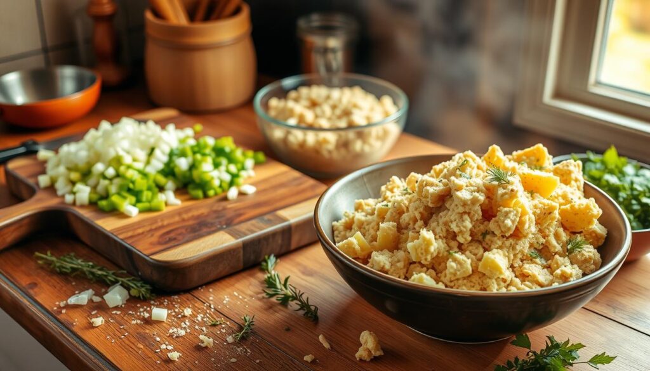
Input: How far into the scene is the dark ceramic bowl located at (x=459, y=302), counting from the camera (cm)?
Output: 81.3
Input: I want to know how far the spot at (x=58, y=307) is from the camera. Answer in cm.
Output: 97.3
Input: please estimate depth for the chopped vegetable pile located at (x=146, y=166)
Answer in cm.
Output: 113.7
